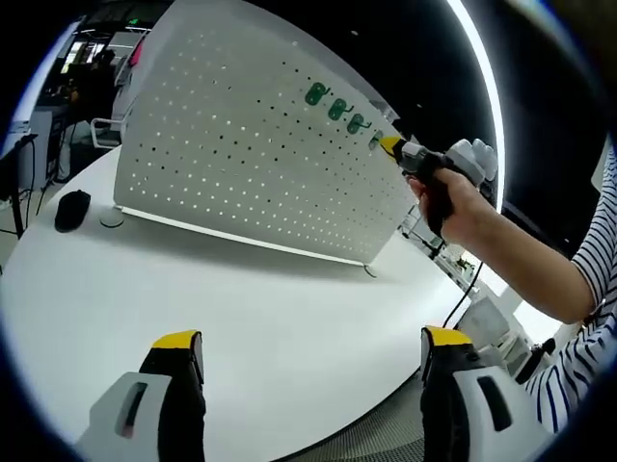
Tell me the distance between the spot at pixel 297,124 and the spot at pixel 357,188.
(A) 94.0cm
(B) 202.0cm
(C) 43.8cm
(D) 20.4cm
D

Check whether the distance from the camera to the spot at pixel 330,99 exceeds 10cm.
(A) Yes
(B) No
A

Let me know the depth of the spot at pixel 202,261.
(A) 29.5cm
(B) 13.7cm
A

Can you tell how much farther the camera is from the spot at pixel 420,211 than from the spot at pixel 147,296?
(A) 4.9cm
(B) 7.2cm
B

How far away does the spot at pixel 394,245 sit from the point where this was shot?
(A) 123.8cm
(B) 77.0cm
A

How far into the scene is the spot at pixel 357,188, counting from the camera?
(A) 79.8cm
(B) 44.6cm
B

